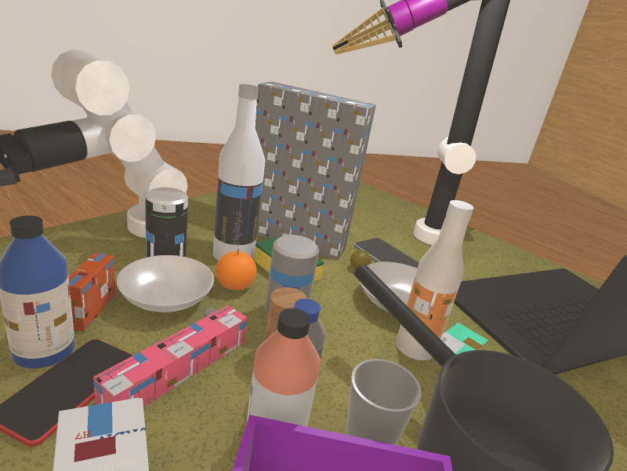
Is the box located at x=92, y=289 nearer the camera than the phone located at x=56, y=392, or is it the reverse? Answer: The phone
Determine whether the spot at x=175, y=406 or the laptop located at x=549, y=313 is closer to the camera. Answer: The spot at x=175, y=406
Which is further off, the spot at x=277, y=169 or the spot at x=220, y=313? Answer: The spot at x=277, y=169
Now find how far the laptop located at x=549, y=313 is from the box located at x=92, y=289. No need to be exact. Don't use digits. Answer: Seventy-four centimetres
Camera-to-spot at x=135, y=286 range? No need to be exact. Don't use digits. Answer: Sixty-eight centimetres
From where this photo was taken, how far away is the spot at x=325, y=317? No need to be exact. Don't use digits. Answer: Seventy-one centimetres
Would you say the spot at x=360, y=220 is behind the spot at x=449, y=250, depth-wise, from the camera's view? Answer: Yes
